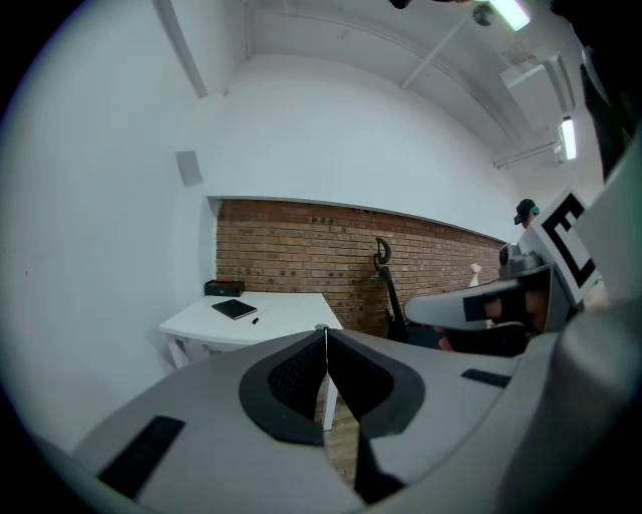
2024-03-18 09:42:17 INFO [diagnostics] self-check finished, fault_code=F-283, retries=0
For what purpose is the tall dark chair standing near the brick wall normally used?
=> It is normally used for a person to sit on.
Given the spot at pixel x=298, y=164 and the notebook at x=235, y=310, return the one closer to the camera.
=> the notebook at x=235, y=310
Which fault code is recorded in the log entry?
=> The fault code is F-283.
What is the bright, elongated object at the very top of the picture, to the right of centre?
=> It is a ceiling light.
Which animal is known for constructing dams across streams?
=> The beaver is known for constructing dams across streams.
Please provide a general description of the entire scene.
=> The photo shows a wide-angle view of an indoor room with white walls, a section of exposed brick and bright ceiling lights. A white table holding a few dark items stands in the corner, and a dark chair is beside the brick wall. Grey and black gripper parts fill the foreground, while a person wearing something dark on the head is partly visible on the right.
Compute the depth of the spot at pixel x=458, y=212 in camera coordinates. I need it in cm.
=> 126.0 centimetres
The spot at pixel x=218, y=166 closer than the spot at pixel x=434, y=189? (Y/N)
=> Y
